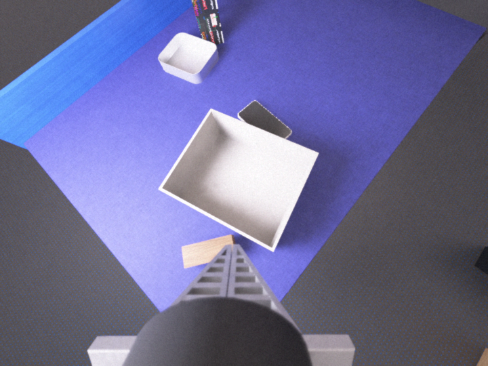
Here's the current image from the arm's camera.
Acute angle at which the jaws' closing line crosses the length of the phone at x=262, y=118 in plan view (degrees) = 48
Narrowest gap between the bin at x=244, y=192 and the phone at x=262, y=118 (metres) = 0.018
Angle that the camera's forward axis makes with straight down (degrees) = 17
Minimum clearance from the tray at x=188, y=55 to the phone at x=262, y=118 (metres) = 0.159
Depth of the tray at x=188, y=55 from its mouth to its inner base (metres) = 0.032
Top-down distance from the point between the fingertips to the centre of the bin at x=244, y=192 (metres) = 0.136
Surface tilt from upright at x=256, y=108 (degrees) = 90
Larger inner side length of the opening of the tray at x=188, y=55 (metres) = 0.142
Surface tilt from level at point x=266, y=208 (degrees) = 0
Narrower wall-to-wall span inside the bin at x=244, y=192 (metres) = 0.193
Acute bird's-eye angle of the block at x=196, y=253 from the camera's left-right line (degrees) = 13
